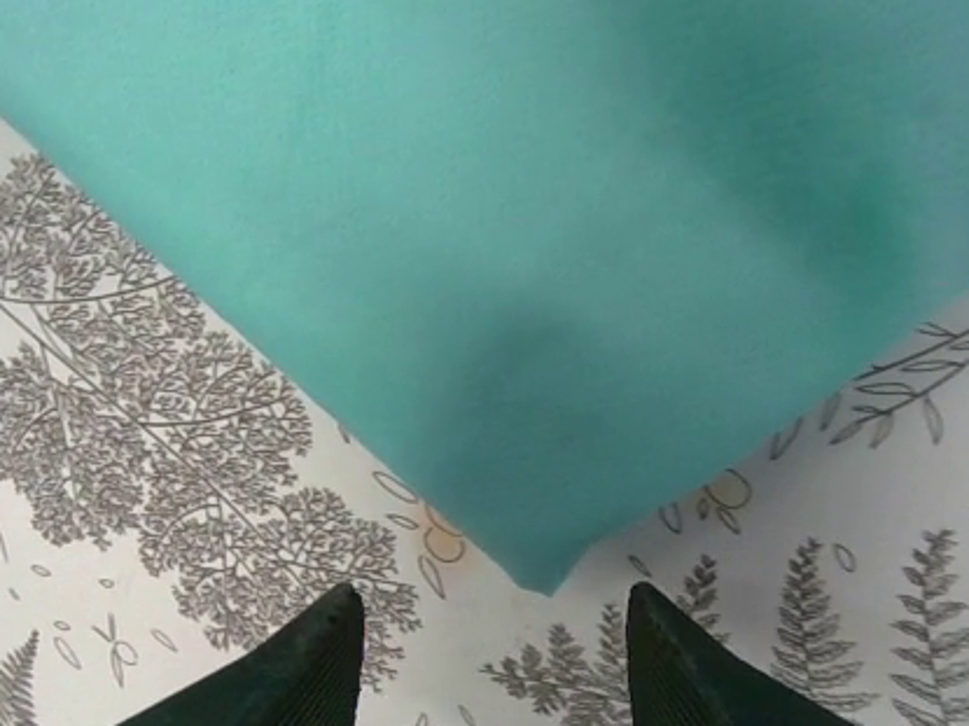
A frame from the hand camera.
To be level with the mint cloth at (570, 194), the gripper must still advance 4 centimetres.
With respect to the fingers, the mint cloth is located on the right.
